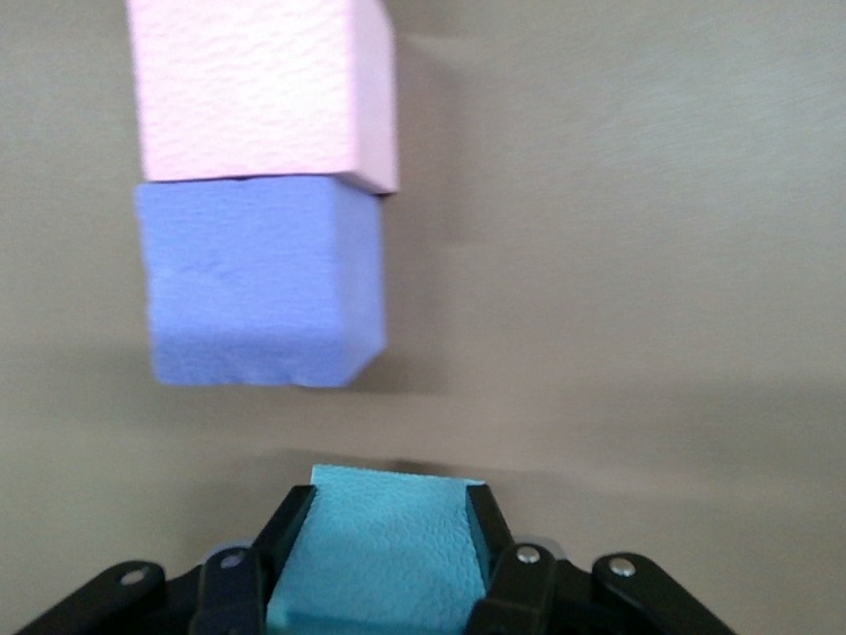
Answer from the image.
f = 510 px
Question: Is the light blue block near (266,265) more than 6 cm wide, edge to edge?
Answer: Yes

